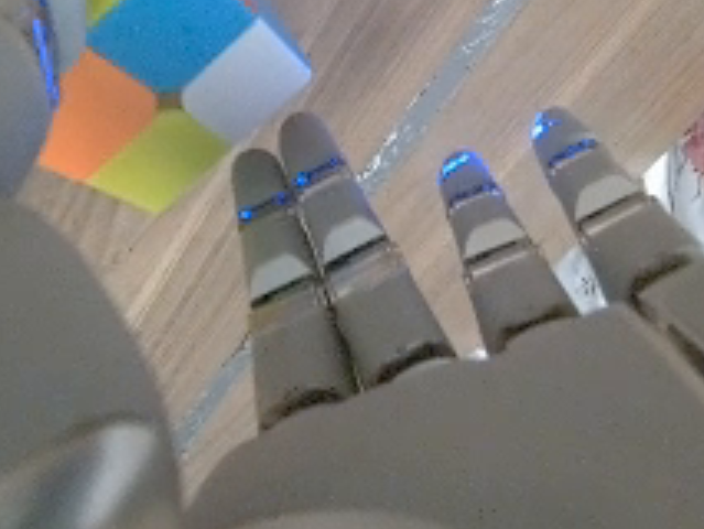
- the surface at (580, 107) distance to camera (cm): 36
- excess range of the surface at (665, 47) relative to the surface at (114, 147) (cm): 21
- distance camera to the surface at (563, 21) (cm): 29
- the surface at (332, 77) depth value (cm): 25
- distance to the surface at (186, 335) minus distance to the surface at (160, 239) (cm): 6
